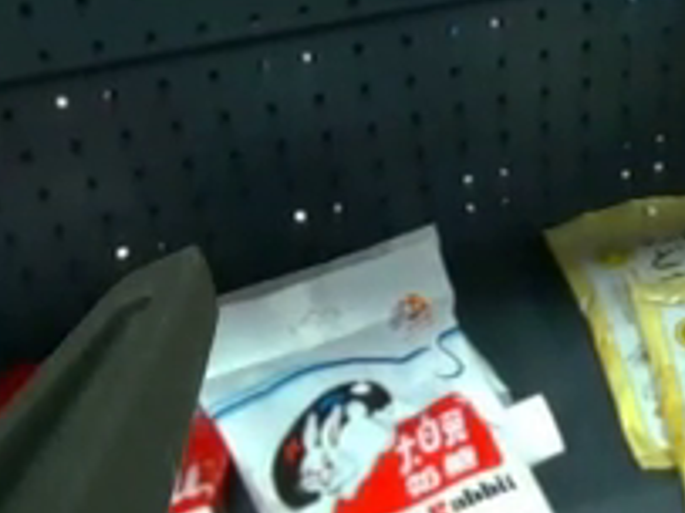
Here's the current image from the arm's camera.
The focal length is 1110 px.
### I'm trying to figure out if point (285, 207) or point (676, 440) is closer to the camera. Which?
point (676, 440)

### the depth at point (119, 183), in inches? Number only.
24.3

### Could you estimate how far point (551, 251) is from the camera, in inches? Number only.
26.0

### What's the z-distance of point (399, 227) from the camera, in inches? Number only.
25.9

### Checking: how far is point (676, 440) from point (683, 217), in inches? Number only.
7.0

### How far does point (420, 69) lie from the point of view of this shot, in inches? Number only.
23.7

